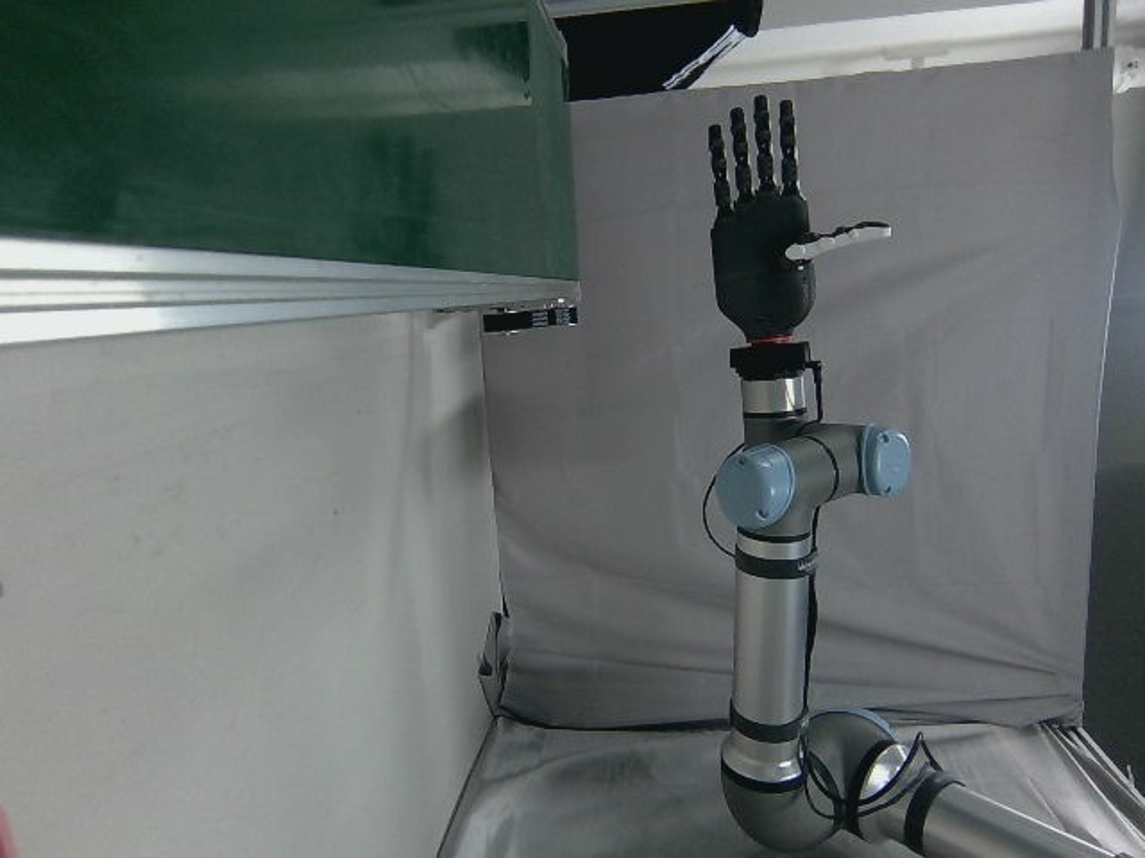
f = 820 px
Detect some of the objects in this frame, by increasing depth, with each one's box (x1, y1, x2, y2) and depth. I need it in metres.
- green chalkboard: [0, 0, 576, 279], 0.389 m
- gray cloth curtain: [485, 54, 1118, 726], 1.219 m

